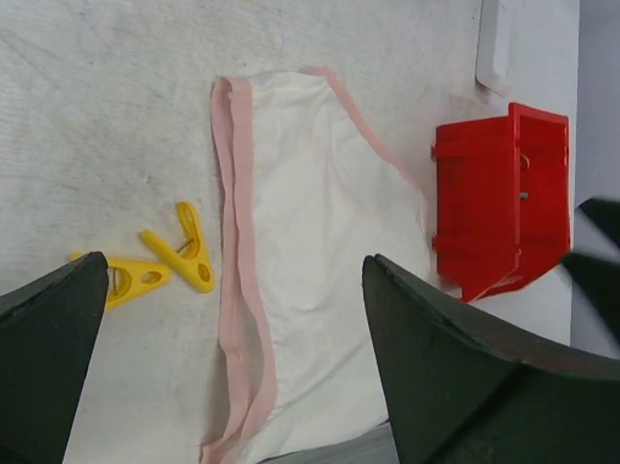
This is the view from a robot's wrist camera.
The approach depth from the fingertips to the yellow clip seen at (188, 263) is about 2.8 inches.
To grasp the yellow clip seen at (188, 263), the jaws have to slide left.
